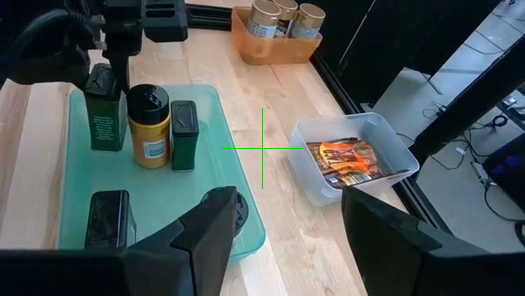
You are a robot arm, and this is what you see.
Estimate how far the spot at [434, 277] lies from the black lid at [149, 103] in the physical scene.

29.2 cm

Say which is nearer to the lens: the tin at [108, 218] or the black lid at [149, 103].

the tin

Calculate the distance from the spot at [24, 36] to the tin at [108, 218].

15.1 cm

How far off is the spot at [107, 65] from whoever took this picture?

28.4 cm

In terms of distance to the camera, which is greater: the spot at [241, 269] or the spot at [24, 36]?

the spot at [241, 269]

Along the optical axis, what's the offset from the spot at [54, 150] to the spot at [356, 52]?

127.4 cm

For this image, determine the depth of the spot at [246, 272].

31.6 cm

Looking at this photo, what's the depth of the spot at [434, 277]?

5.6 cm

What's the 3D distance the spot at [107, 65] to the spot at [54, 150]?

15.0 cm

